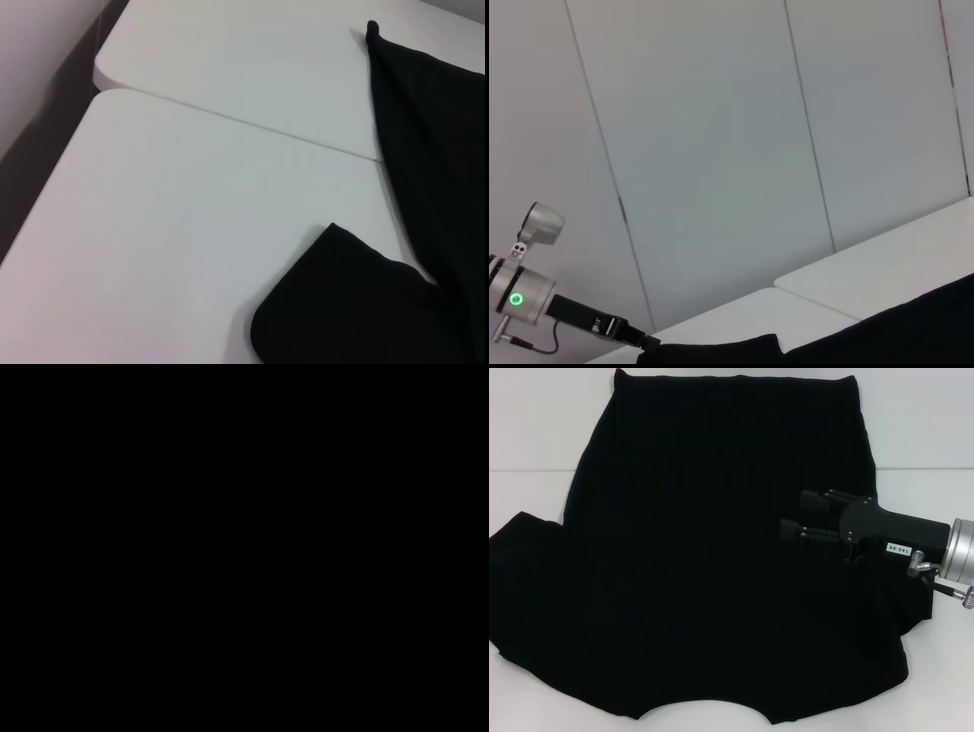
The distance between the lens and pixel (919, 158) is 103 cm.
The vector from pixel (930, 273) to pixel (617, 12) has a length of 65 cm.
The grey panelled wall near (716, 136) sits 84 cm from the camera.
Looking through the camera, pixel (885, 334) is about 57 cm away.
